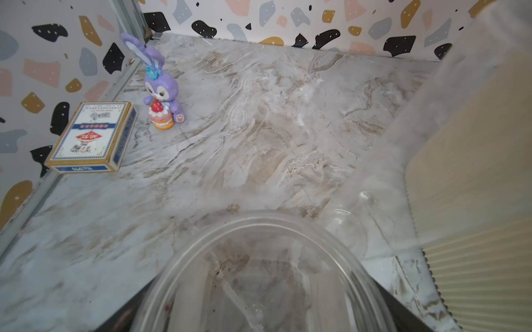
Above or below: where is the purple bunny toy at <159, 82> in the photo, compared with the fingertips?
above
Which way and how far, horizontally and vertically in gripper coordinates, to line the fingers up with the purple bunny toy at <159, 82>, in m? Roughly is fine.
left 0.12 metres / up 0.08 metres
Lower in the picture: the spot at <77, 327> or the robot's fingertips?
the spot at <77, 327>
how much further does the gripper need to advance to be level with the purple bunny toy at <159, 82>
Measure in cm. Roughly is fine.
17 centimetres
